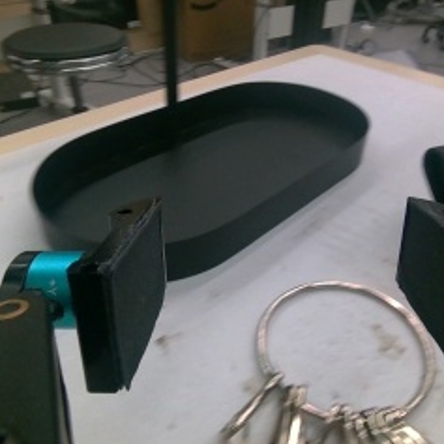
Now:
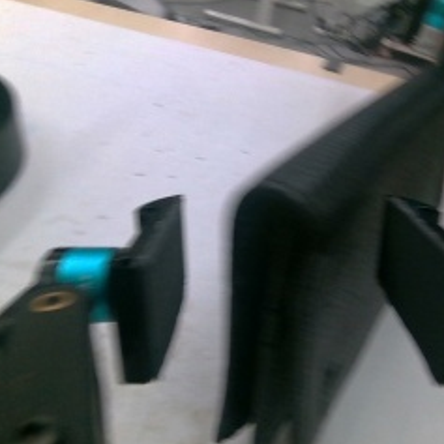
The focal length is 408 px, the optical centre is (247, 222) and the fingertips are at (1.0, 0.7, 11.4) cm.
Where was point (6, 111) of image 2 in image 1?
[363, 130]
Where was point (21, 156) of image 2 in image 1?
[363, 156]
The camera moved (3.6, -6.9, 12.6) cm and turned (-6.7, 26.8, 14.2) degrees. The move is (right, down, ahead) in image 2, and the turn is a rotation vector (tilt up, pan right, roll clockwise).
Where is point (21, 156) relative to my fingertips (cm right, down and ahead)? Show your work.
In image 1: (363, 156)
Lens distortion: small
Without the rotation = (363, 156) rotated by (6.7, -26.8, -14.2) degrees = (144, 103)
Parallax in x = 144 - 21 = 123 px
Pixels from centre = 144 - 247 = -103 px
Depth = (focal length * move right - pixels from centre * move ahead) / parallax = (408 * 3.6 - (-103) * 12.6) / 123 = (1468.8 - (-1297.8)) / 123 = 2766.6 / 123 = 22.5 cm
Right of the camera = (x - centre x) * depth / focal length = (21 - 247) * 22.5 / 408 = -12.5 cm
Down from the camera = (y - centre y) * depth / focal length = (156 - 222) * 22.5 / 408 = -3.6 cm
From the fingertips = (right, down, depth) - fingertips = (-12.5, -3.6, 22.5) - (1.0, 0.7, 11.4) = (-13.5, -4.3, 11.1) cm
Between the fingers? no
